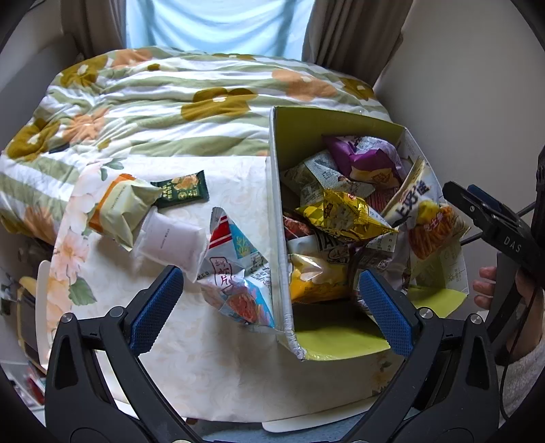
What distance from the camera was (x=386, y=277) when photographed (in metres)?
0.19

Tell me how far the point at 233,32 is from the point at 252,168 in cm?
128.4

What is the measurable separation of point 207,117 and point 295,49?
39.99 inches

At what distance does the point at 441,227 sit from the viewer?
0.626ft

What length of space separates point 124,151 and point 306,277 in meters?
0.69

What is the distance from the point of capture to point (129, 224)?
0.25 metres

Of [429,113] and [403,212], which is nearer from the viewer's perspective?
[403,212]

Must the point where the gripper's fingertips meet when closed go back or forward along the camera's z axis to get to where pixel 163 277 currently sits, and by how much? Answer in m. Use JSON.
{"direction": "back", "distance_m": 0.040}

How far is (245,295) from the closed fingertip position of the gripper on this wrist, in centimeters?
6.3

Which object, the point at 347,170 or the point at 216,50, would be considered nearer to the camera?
the point at 347,170

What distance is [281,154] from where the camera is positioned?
0.33 m

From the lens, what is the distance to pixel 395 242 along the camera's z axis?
186mm

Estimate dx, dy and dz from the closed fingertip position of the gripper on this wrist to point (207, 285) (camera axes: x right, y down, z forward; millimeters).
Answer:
(-63, 39, 57)

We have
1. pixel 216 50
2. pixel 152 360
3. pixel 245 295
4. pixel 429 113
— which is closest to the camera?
pixel 245 295

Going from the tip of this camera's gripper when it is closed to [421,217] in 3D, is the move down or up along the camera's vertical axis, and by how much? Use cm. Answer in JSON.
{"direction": "up", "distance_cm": 2.4}

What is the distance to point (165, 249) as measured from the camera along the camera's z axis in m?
0.25

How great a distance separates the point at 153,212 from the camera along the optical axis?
0.911ft

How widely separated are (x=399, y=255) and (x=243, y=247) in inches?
6.36

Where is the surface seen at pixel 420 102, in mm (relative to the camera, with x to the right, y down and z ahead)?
(769, -553, 791)

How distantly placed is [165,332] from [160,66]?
1085 mm

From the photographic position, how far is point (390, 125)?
30.9 centimetres

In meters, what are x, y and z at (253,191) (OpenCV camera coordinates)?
(-0.032, -0.028, 0.350)

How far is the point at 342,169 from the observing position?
298 mm

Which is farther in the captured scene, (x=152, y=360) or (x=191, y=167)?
(x=191, y=167)

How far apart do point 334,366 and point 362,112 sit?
968 millimetres

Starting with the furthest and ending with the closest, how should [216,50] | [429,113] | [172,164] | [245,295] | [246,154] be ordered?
[216,50], [429,113], [246,154], [172,164], [245,295]

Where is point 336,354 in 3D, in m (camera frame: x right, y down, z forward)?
(0.053, 0.123, 0.140)
